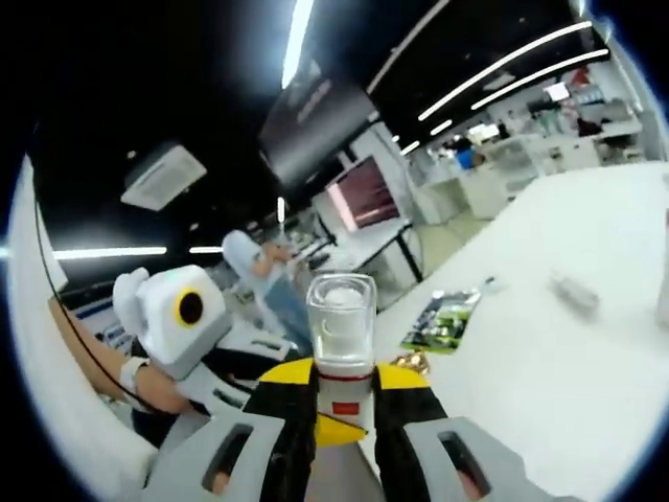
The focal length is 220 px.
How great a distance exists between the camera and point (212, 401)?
4.01 inches

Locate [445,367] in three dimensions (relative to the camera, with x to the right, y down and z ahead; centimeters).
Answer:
(13.8, 14.9, 26.5)

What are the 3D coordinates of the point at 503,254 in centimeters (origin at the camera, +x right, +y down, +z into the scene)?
(36.1, -1.6, 42.5)

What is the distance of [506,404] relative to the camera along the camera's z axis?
0.16 m

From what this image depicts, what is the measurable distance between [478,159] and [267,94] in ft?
8.75

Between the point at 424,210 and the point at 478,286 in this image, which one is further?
the point at 424,210

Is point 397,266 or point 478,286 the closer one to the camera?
point 478,286

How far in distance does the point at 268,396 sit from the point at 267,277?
1.22 meters

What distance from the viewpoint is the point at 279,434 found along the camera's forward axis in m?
0.05

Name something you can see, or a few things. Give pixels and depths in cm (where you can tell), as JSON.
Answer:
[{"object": "tabletop", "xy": [564, 345]}, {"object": "sachet", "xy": [438, 322], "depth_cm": 36.3}]

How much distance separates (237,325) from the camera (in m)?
0.17

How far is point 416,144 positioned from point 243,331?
5.09 m

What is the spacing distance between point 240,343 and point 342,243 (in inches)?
29.55

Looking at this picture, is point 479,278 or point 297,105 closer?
point 479,278

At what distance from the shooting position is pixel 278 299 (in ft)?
4.09

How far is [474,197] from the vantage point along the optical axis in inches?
95.28

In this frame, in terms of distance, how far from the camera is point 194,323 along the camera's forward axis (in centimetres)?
12.1

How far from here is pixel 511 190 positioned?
1510 millimetres
